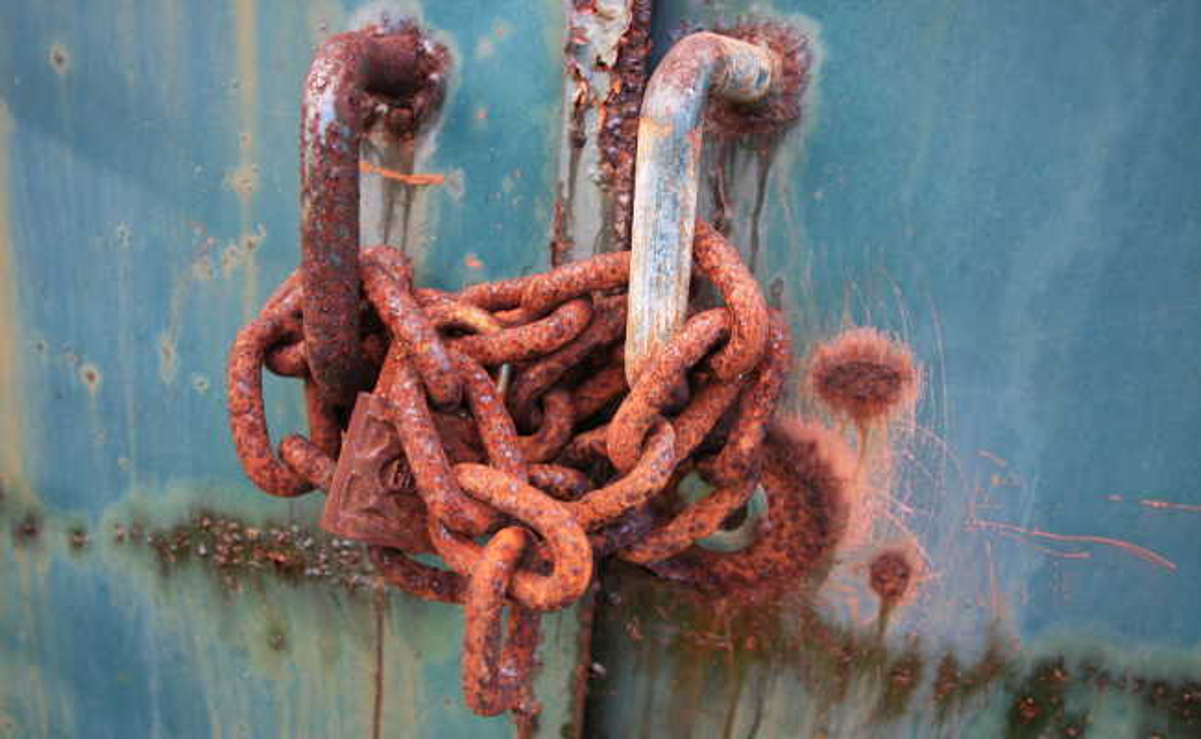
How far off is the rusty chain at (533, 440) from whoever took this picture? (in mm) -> Depth: 266 mm.
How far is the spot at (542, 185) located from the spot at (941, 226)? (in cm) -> Estimated: 11.0 cm.
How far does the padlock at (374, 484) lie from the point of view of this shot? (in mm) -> Looks like 254 mm.
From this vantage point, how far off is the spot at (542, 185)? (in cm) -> It's about 28.9 cm away.
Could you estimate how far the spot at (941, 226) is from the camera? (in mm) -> About 278 mm.
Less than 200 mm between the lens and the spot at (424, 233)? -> no
